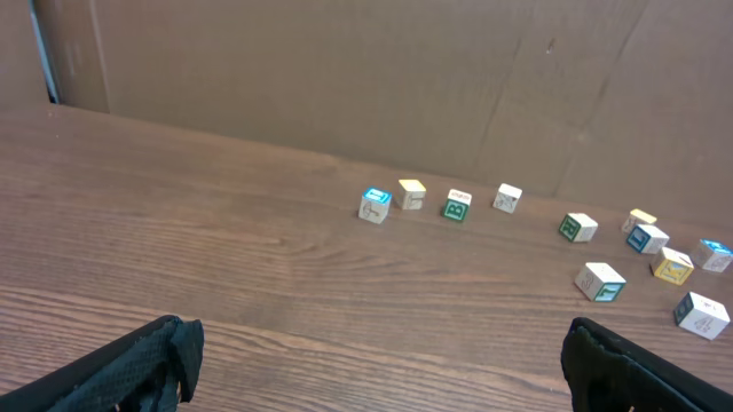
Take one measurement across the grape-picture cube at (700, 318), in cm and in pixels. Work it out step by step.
Actual span: about 3.7 cm
Endpoints: (694, 332), (709, 299)
Span in pixels = sqrt((709 - 694)^2 + (332 - 299)^2) = 36 px
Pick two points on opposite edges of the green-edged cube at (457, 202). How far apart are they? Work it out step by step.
Actual span: about 3.7 cm
Endpoints: (452, 219), (461, 193)
Span in pixels = sqrt((461 - 452)^2 + (219 - 193)^2) = 28 px
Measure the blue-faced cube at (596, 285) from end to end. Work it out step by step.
Actual span: about 4.0 cm
Endpoints: (587, 296), (612, 269)
Span in pixels = sqrt((612 - 587)^2 + (296 - 269)^2) = 37 px
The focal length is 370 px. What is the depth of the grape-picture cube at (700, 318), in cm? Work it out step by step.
Depth = focal length * actual span / span in pixels = 370 * 3.7 / 36 = 38.0 cm
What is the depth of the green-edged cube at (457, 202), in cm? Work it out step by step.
Depth = focal length * actual span / span in pixels = 370 * 3.7 / 28 = 48.9 cm
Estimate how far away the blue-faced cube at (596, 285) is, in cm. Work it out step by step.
Depth = focal length * actual span / span in pixels = 370 * 4.0 / 37 = 40.0 cm
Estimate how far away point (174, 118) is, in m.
0.655
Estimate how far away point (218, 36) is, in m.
0.575
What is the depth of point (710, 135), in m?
0.573
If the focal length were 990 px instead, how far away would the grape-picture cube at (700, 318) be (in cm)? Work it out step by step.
Depth = focal length * actual span / span in pixels = 990 * 3.7 / 36 = 101.8 cm
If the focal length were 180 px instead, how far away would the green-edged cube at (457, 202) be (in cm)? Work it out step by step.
Depth = focal length * actual span / span in pixels = 180 * 3.7 / 28 = 23.8 cm
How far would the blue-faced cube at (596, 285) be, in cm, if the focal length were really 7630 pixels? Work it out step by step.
Depth = focal length * actual span / span in pixels = 7630 * 4.0 / 37 = 824.9 cm
